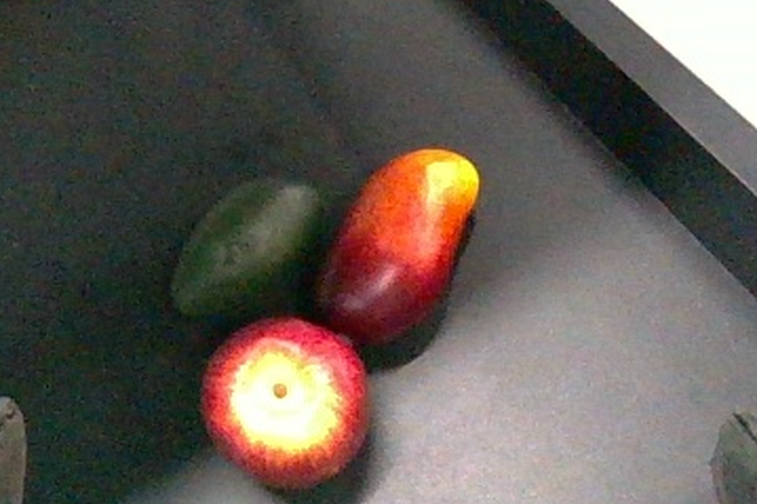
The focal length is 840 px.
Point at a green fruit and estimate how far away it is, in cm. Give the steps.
Location: (249, 258)
Edge pixels: (236, 320), (259, 180)
Span in the image = sqrt((259 - 236)^2 + (320 - 180)^2) = 142 px
True span ≈ 7.8 cm
Depth = focal length * true span / span in the image = 840 * 7.8 / 142 = 46.1 cm
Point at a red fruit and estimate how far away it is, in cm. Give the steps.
Location: (391, 260)
Edge pixels: (346, 217), (451, 270)
Span in the image = sqrt((451 - 346)^2 + (270 - 217)^2) = 118 px
True span ≈ 6.0 cm
Depth = focal length * true span / span in the image = 840 * 6.0 / 118 = 42.7 cm
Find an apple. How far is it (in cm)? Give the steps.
Location: (283, 391)
Edge pixels: (285, 317), (285, 488)
Span in the image = 488 - 317 = 171 px
True span ≈ 7.8 cm
Depth = focal length * true span / span in the image = 840 * 7.8 / 171 = 38.3 cm
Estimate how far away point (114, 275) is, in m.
0.507
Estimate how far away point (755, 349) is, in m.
0.408
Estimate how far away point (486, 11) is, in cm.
53.6
